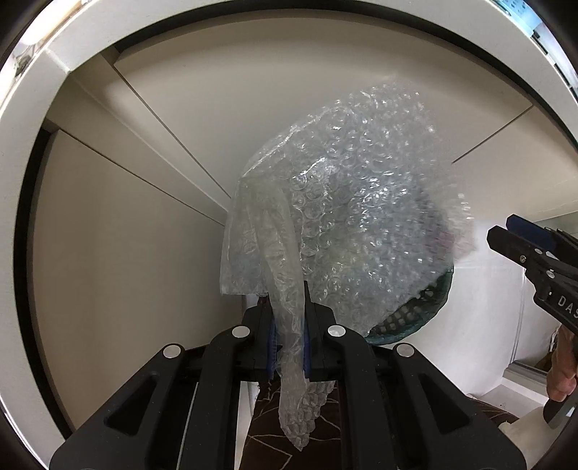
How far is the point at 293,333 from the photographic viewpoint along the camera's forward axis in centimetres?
9.7

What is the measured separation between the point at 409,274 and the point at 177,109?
25.6 cm

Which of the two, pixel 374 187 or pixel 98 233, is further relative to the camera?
pixel 98 233

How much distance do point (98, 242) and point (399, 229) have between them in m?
0.286

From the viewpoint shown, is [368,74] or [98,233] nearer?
[368,74]

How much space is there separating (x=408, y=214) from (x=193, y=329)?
438mm

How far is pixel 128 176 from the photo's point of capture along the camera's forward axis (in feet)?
0.721

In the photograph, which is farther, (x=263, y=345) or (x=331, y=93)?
(x=331, y=93)

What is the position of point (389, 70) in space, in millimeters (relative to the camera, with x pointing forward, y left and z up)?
(129, -84, 138)

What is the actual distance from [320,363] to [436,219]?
0.147 meters

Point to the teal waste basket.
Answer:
(426, 307)

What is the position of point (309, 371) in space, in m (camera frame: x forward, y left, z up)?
(0.065, -0.008, -0.045)

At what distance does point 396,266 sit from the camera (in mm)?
143

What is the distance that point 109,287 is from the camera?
19.1 centimetres

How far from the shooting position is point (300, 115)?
20.7cm

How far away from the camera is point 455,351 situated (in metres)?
0.562

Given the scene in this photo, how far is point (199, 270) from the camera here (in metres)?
0.458

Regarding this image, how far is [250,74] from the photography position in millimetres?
146
